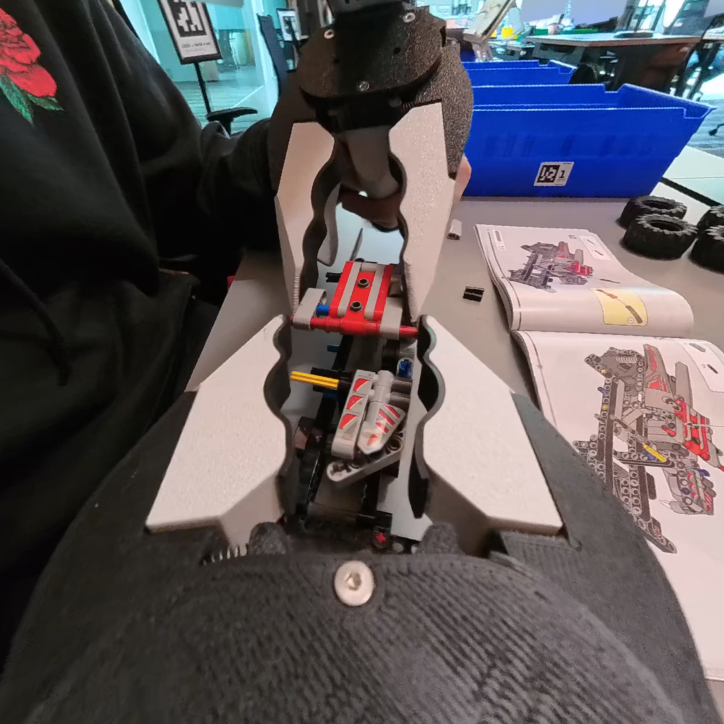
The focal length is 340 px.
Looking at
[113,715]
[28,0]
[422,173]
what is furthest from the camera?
[28,0]

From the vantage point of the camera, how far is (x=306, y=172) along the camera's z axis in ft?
0.522

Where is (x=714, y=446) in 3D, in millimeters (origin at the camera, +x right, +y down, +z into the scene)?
(199, 47, 198)

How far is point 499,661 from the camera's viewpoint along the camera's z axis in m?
0.045

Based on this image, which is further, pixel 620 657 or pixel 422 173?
pixel 422 173

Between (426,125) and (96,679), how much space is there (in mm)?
193

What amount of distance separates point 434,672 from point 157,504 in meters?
0.053

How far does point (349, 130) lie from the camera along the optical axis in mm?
174

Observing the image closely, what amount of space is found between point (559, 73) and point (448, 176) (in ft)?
2.870

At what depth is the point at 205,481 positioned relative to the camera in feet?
0.224

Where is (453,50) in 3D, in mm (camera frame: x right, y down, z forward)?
(43, -148, 155)

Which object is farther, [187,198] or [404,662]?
[187,198]

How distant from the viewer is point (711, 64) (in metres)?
3.653

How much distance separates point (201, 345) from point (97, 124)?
7.46 inches

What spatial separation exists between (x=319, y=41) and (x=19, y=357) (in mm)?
236

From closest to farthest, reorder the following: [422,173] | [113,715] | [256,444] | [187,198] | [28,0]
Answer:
[113,715] → [256,444] → [422,173] → [28,0] → [187,198]

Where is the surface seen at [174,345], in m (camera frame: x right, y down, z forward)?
(-0.140, -0.013, 0.248)

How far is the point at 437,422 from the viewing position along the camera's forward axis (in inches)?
3.25

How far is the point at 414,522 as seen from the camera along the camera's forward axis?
17.1cm

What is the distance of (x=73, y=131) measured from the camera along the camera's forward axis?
21.6 centimetres

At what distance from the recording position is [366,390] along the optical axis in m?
0.136

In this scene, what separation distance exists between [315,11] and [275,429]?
159.28 inches

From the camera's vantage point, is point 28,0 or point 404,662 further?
point 28,0
